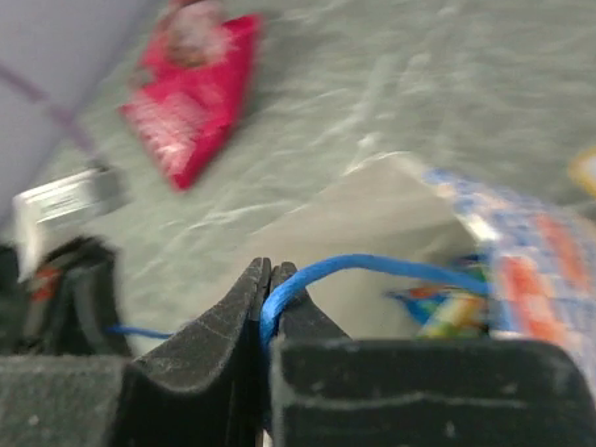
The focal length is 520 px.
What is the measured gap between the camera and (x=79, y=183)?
0.962 feet

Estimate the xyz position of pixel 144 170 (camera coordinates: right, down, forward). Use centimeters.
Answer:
(-22.6, -7.9, 75.6)

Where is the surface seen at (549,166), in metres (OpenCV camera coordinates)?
(0.255, -0.058, 0.522)

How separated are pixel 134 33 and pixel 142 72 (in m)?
0.118

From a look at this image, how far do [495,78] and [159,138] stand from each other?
428 mm

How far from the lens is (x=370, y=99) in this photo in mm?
635

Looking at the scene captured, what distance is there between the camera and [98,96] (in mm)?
860

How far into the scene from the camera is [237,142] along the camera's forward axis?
70.0 cm

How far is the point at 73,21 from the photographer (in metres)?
0.818

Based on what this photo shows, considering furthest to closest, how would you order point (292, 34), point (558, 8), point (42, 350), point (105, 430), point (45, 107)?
1. point (45, 107)
2. point (292, 34)
3. point (558, 8)
4. point (42, 350)
5. point (105, 430)

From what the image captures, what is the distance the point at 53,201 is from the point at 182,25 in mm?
452

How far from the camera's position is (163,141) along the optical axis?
69.0cm

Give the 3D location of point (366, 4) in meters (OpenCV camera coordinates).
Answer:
(0.092, -0.296, 0.687)

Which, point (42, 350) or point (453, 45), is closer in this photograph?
point (42, 350)

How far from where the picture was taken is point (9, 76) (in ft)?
2.505

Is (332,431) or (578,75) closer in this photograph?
(332,431)

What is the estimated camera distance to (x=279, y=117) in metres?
0.685

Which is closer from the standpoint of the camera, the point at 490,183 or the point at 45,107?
the point at 490,183

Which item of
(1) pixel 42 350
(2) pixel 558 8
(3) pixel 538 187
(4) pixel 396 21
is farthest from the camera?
(4) pixel 396 21

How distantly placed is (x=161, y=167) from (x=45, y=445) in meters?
0.741

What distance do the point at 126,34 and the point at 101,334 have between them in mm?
714

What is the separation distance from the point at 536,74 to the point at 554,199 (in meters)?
0.148

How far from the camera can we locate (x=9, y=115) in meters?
0.807
